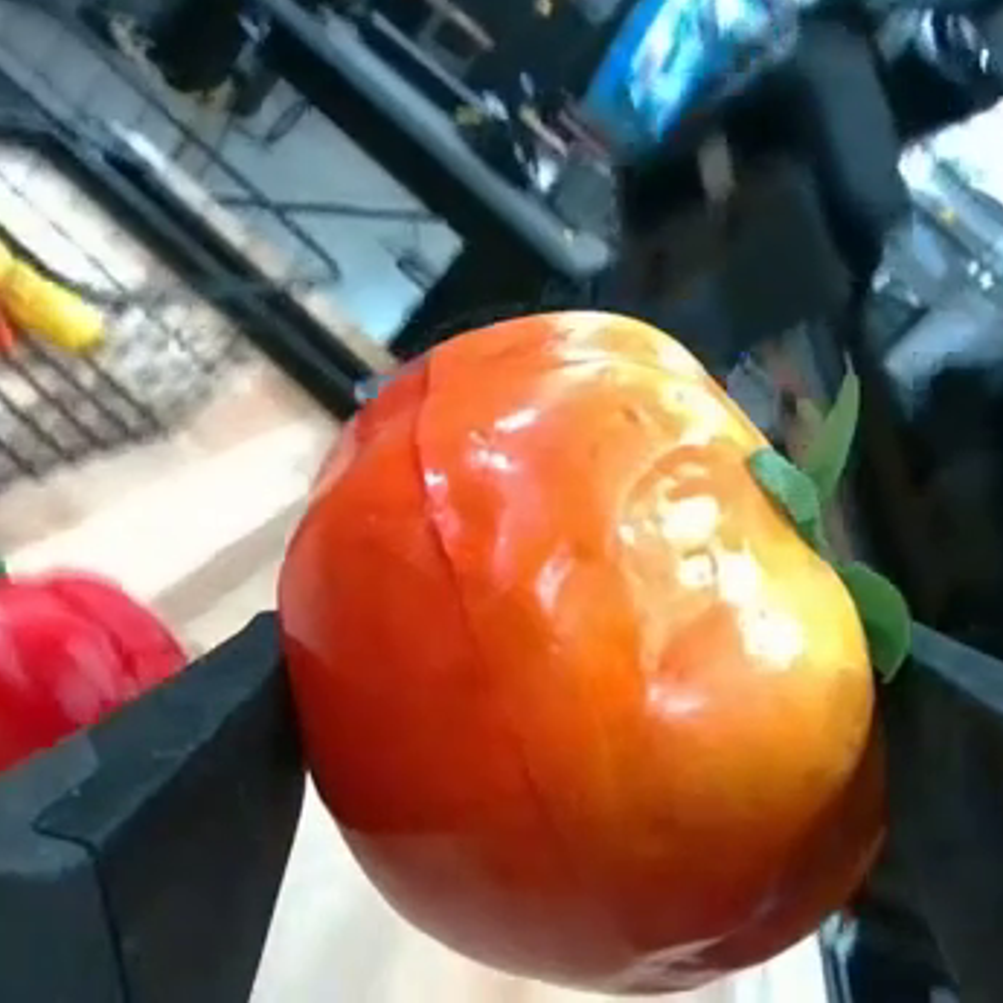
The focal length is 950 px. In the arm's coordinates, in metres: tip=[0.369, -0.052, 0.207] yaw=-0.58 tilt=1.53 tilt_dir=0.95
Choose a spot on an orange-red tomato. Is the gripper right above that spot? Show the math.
Orange-red tomato: pixel (574, 629)
Where the gripper would land: (589, 652)
Error right in the picture ≈ -0.015 m
Error up in the picture ≈ -0.024 m (measured parallel to the ground, though from here the point appears above the landing spot)
Picture right, in the arm's axes = (cos(yaw), sin(yaw)) = (cos(-0.58), sin(-0.58)) = (0.836, -0.548)
Picture up, in the arm's axes = (-sin(yaw), cos(yaw)) = (0.548, 0.836)
Move = error right × picture right + error up × picture up = -0.015 × (0.836, -0.548) + (-0.024) × (0.548, 0.836) = (-0.026, -0.012) m
Goal = tip + move = (0.369, -0.052) + (-0.026, -0.012) = (0.343, -0.064) m
Distance to move = √((-0.026)² + (-0.012)²) = 0.029 m
Lined up (within 0.02 m)? 0.029 ≥ 0.02, so no
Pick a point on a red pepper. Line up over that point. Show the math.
Red pepper: pixel (45, 649)
Where the gripper would land: (589, 652)
Error right in the picture ≈ -0.048 m
Error up in the picture ≈ 0.121 m
Picture right, in the arm's axes = (cos(yaw), sin(yaw)) = (cos(-0.58), sin(-0.58)) = (0.836, -0.548)
Picture up, in the arm's axes = (-sin(yaw), cos(yaw)) = (0.548, 0.836)
Move = error right × picture right + error up × picture up = -0.048 × (0.836, -0.548) + 0.121 × (0.548, 0.836) = (0.026, 0.127) m
Goal = tip + move = (0.369, -0.052) + (0.026, 0.127) = (0.395, 0.075) m
Distance to move = √(0.026² + 0.127²) = 0.130 m
Lined up already (within 0.02 m)? 0.130 ≥ 0.02, so no
